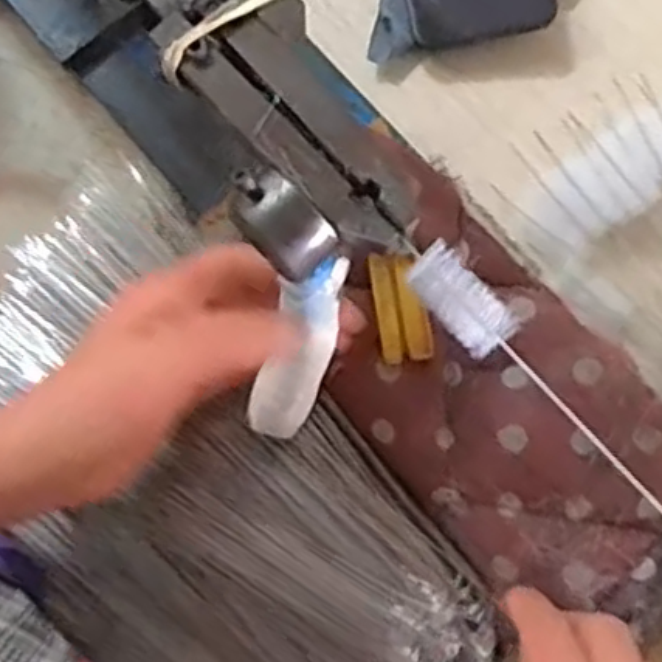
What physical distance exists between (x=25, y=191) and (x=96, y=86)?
0.079m

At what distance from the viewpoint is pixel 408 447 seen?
16.56 inches

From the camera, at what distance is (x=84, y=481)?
0.351 metres

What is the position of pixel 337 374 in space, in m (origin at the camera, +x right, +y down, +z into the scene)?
(0.003, 0.017, 0.421)

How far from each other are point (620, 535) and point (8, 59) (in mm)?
398

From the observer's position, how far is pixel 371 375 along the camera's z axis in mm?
417

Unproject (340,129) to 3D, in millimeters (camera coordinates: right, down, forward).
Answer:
(3, -73, 319)

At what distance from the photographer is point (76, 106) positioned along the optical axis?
0.485 metres

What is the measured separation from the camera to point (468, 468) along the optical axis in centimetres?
41.3

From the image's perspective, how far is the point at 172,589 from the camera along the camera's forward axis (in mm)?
449

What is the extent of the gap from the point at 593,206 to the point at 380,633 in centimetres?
22.7

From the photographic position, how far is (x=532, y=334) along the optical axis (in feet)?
1.349

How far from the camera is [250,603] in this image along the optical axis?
1.449 ft

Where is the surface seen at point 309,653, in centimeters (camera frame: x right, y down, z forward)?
(-1.0, 14.1, 43.3)

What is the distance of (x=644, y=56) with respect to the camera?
49.0 cm
